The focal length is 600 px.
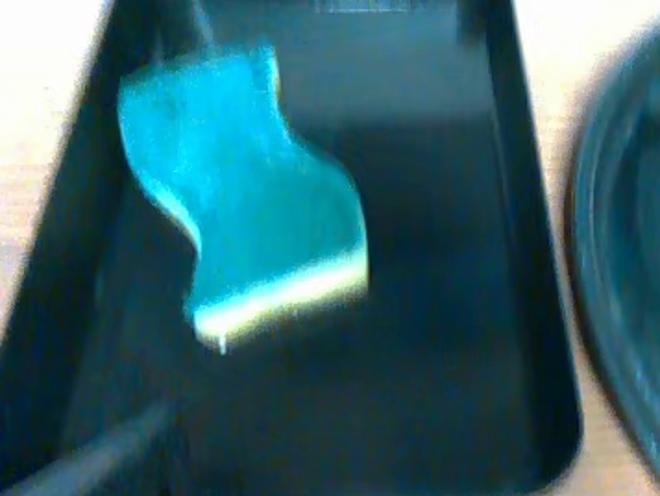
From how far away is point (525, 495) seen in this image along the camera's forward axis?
202 millimetres

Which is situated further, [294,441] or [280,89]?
[280,89]

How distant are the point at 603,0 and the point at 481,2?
7.8cm

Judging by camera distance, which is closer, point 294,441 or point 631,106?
point 294,441

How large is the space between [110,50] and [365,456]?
205mm

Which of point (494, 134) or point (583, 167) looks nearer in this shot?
point (583, 167)

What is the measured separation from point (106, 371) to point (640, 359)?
0.675 ft

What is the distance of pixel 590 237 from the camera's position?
23.7 centimetres

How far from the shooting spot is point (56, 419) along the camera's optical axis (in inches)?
9.10

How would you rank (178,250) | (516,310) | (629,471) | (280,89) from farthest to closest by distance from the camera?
(280,89)
(178,250)
(516,310)
(629,471)

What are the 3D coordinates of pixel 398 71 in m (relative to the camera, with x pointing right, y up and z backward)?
(0.036, 0.091, -0.305)

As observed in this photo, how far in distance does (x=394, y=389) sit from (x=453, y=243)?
0.224 feet

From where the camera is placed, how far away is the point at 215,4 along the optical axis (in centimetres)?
33.3

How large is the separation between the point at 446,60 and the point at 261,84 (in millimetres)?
101

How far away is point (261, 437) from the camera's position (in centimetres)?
22.6

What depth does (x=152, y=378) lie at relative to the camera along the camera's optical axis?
24.2 cm

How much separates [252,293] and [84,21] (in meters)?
0.214

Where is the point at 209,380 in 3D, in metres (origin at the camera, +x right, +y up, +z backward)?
(-0.044, -0.050, -0.239)

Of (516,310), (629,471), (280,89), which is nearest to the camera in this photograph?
(629,471)

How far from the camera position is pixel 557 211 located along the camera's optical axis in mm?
259

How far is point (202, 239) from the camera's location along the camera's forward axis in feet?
0.775

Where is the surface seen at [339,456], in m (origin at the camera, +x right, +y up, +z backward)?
(0.004, -0.075, -0.220)

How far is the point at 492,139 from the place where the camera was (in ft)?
0.916
